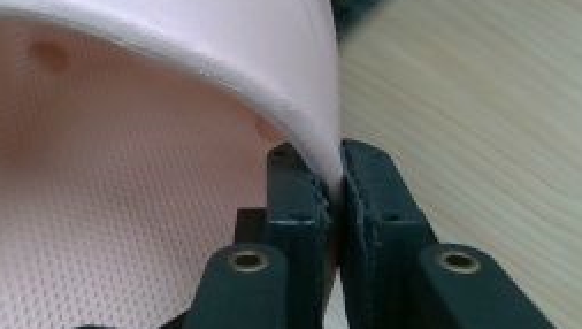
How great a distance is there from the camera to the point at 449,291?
64mm

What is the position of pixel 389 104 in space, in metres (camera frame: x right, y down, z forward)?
(0.048, -0.029, 0.243)

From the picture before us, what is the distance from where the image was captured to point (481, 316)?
0.194 ft

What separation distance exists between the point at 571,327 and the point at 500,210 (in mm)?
53

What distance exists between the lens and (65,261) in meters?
0.13

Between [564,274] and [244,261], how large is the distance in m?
0.19

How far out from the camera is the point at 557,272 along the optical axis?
0.21 metres

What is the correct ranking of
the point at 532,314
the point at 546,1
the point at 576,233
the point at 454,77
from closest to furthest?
the point at 532,314 → the point at 576,233 → the point at 454,77 → the point at 546,1

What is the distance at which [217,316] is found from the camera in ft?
0.20

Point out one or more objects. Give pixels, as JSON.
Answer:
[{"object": "dimpled footbed", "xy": [81, 254]}]

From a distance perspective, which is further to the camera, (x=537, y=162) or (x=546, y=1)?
(x=546, y=1)

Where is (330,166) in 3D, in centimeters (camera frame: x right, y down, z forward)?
(0.7, 0.0, 9.3)

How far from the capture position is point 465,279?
6.6 cm

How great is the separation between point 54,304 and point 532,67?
0.26m

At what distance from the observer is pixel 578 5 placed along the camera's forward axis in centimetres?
30.8

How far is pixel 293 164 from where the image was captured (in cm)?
9.6

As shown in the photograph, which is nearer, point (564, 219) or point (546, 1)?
point (564, 219)
